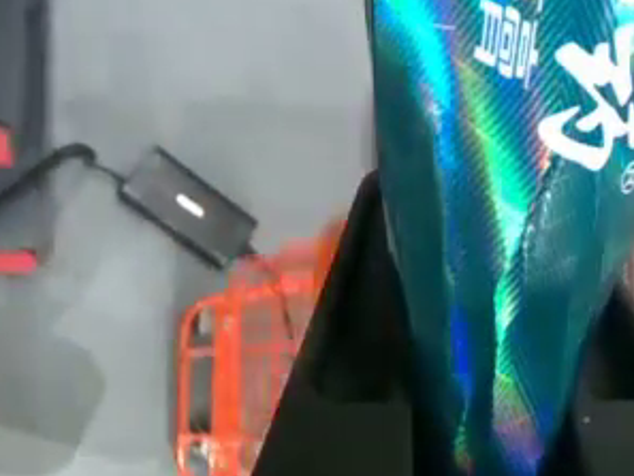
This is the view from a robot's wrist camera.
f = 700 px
real distance the surface at column 82, row 244 to the surface at column 180, row 3 - 17 inches
the surface at column 82, row 244 camera distance - 40 inches
the surface at column 184, row 199 depth (from camera) - 42 inches
measured depth of the surface at column 114, row 52 - 44 inches
depth at the surface at column 180, row 3 - 45 inches
true distance the surface at column 240, row 137 to the surface at column 114, row 52 - 9 inches
the surface at column 240, row 137 depth value - 45 inches
